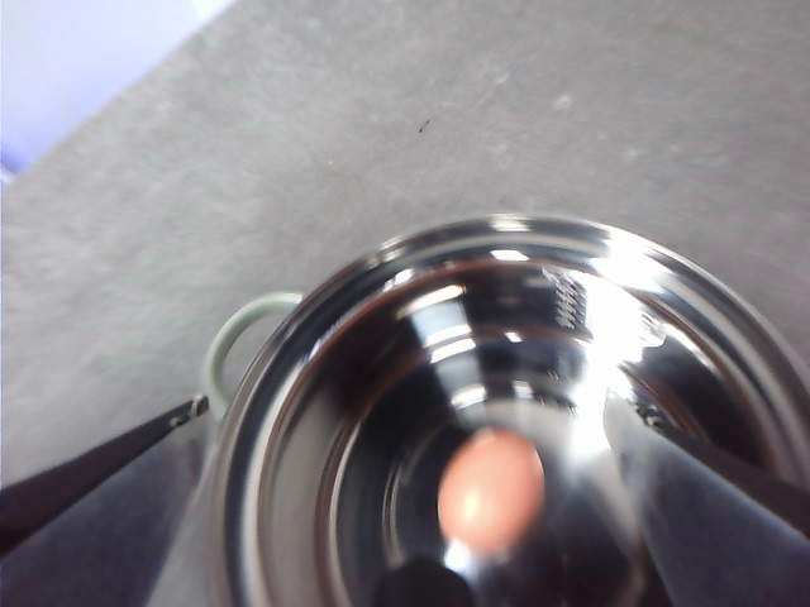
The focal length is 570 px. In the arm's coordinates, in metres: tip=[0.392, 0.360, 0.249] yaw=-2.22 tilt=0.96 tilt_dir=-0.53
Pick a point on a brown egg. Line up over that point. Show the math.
Brown egg: pixel (491, 491)
Going straight down, the gripper lands at: (467, 539)
Error right in the picture ≈ 0.012 m
Error up in the picture ≈ 0.018 m
Picture right, in the arm's axes = (cos(yaw), sin(yaw)) = (cos(-2.22), sin(-2.22)) = (-0.605, -0.797)
Picture up, in the arm's axes = (-sin(yaw), cos(yaw)) = (0.797, -0.605)
Move = error right · picture right + error up · picture up = 0.012 · (-0.605, -0.797) + 0.018 · (0.797, -0.605) = (0.007, -0.020) m
Target = tip + move = (0.392, 0.360) + (0.007, -0.020) = (0.399, 0.340) m
Distance to move = √(0.007² + (-0.020)²) = 0.021 m
Lined up before moving (within 0.02 m)? 0.021 ≥ 0.02, so no
